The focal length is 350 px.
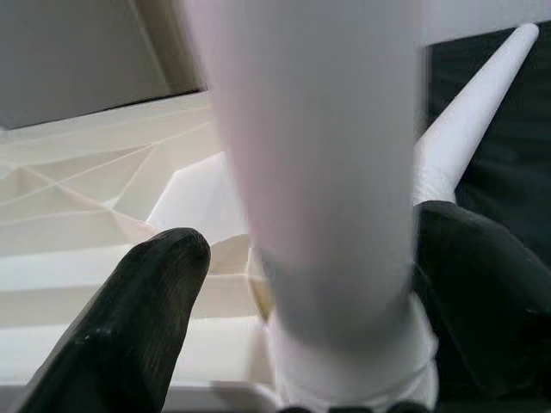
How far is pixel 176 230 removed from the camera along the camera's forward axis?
3.43 inches

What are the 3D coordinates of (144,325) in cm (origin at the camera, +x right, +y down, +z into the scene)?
(-2.4, 2.2, 6.2)

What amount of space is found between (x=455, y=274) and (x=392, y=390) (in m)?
0.030

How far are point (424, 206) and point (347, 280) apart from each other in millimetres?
33

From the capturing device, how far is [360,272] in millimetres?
64

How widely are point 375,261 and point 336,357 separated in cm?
2.5

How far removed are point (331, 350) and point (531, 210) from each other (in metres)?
0.159

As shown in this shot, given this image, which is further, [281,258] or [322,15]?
[281,258]

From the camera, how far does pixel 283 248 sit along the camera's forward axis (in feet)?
0.207

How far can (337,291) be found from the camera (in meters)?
0.065

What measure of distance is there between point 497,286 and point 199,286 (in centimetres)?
6.4

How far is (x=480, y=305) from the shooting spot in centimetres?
6.5

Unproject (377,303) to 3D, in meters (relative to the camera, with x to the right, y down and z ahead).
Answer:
(0.020, 0.020, 0.069)

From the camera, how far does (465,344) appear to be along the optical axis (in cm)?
6.8

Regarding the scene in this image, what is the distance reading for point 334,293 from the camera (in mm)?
66

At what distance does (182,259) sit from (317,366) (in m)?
0.038

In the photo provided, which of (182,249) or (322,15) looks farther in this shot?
(182,249)

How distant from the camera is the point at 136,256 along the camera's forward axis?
74 mm

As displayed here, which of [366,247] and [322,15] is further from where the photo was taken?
[366,247]

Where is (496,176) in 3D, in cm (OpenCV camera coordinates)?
(13.1, -1.5, 20.4)

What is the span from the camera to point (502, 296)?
0.061 metres
